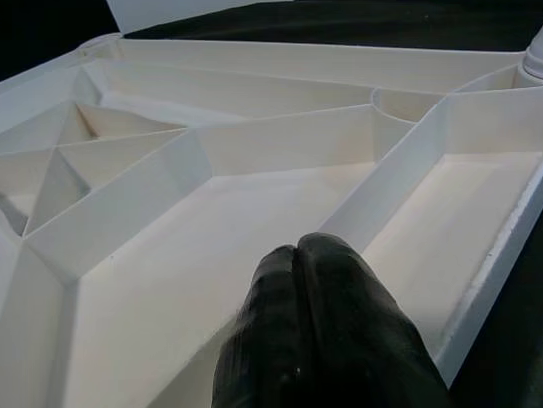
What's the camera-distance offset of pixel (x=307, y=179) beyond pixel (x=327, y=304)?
12.7 cm
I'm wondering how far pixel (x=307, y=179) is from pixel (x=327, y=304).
13.0 cm
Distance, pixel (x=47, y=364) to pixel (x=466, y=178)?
17.3 cm
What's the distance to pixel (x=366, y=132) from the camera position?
18.9 cm
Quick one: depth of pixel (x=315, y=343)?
6.4 cm
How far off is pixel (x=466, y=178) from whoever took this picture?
16.6 cm
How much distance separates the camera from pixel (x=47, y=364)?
14.0 cm
